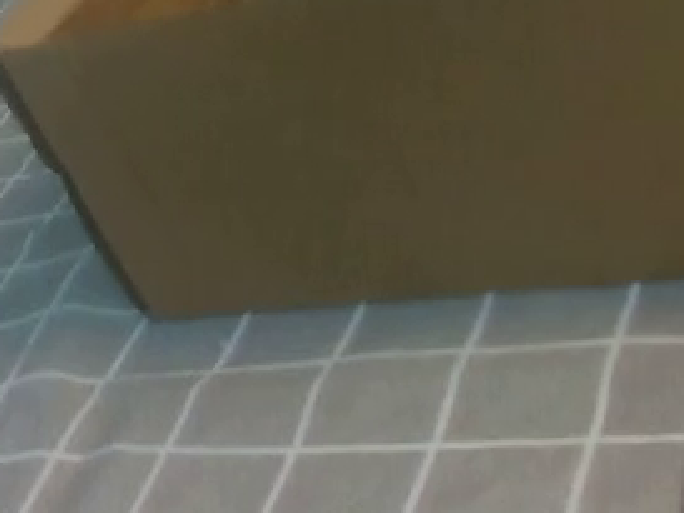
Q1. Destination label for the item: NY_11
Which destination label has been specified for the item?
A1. The specified destination label is NY_11.

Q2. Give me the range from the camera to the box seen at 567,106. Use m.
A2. 0.429

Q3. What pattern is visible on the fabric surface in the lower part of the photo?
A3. Grid of white lines

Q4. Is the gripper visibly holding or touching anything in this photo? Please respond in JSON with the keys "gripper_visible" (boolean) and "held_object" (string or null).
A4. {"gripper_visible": false, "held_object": null}

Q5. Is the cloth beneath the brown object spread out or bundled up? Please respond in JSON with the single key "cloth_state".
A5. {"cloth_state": "spread out"}

